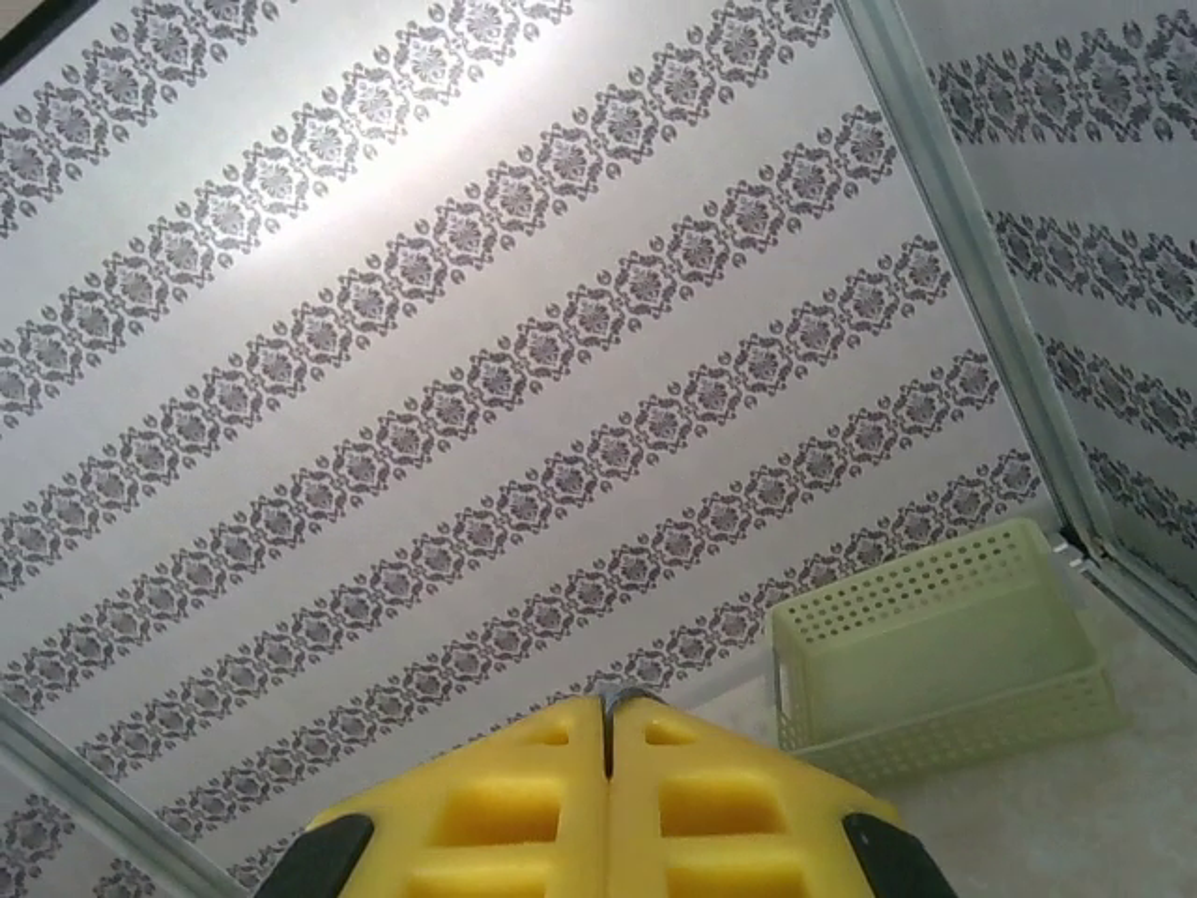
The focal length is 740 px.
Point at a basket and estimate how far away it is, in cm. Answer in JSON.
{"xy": [945, 659], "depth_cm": 74.8}
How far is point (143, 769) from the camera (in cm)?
93.9
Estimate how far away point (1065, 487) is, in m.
0.791
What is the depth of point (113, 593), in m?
0.839
